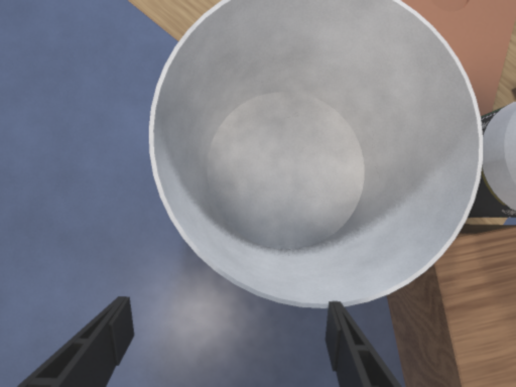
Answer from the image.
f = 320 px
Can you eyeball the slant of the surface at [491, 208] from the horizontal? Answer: Around 90°.
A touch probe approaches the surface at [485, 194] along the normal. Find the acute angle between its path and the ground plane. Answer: Around 0°.
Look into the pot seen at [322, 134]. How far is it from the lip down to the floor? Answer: Around 9.8 centimetres.
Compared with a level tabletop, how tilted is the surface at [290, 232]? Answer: Around 0°.
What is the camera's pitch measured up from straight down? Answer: Around 6°.
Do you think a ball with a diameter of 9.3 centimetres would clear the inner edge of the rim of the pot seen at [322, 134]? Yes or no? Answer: Yes.
